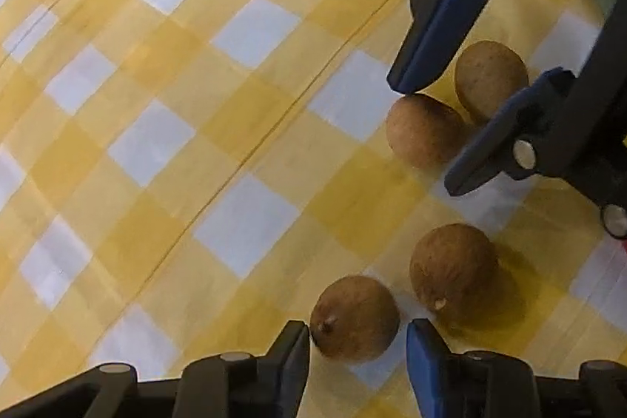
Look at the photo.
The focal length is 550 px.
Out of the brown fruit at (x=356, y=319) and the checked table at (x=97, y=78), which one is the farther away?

The checked table.

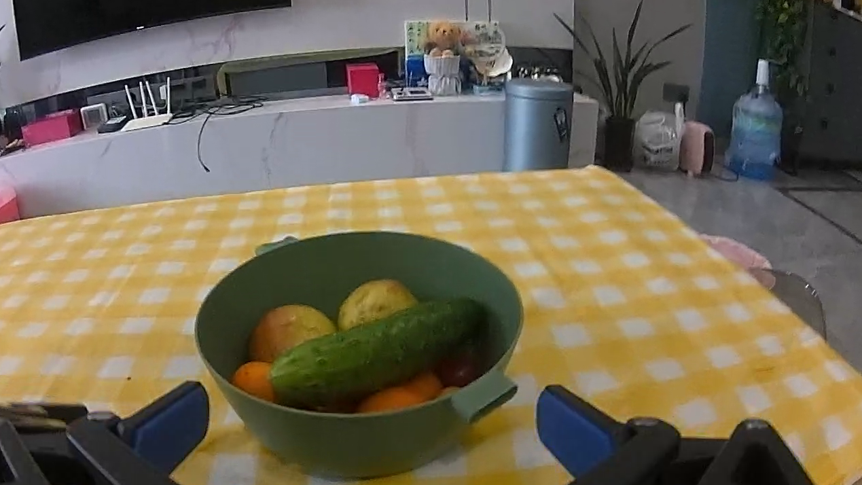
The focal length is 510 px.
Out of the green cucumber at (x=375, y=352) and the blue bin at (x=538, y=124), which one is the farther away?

The blue bin.

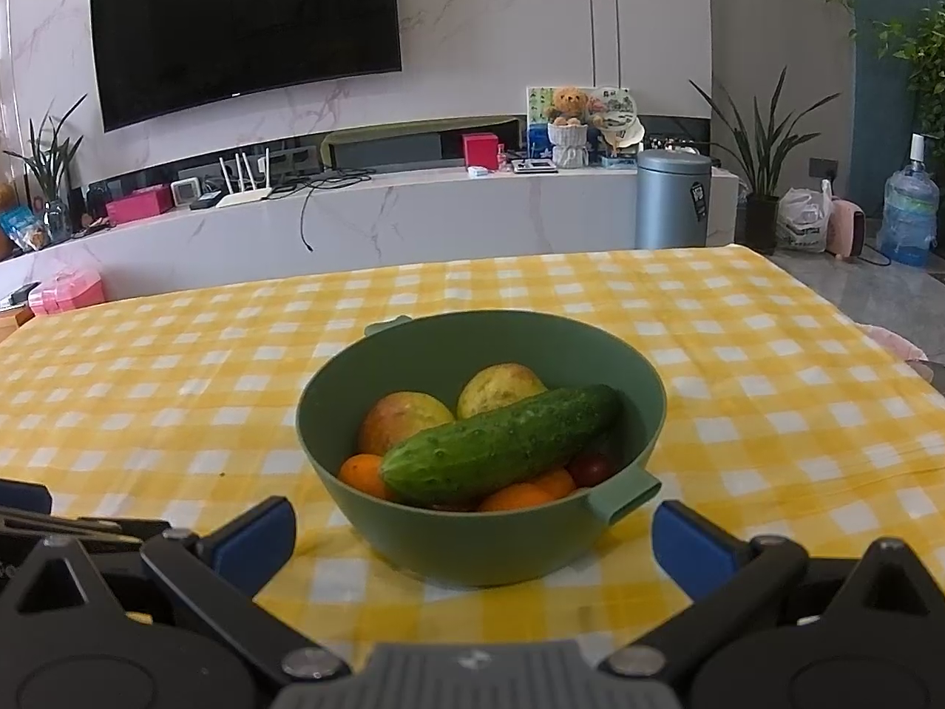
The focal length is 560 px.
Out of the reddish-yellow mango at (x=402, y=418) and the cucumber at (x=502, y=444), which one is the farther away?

The reddish-yellow mango.

